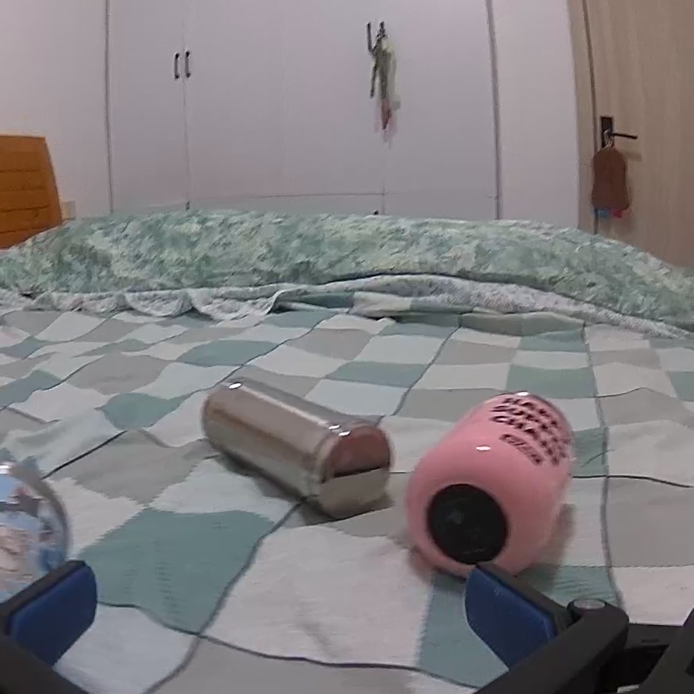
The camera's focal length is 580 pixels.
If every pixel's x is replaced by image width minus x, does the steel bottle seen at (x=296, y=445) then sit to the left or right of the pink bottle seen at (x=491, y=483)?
right
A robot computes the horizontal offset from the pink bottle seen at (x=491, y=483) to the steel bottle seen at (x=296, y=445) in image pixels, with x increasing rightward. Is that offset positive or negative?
negative
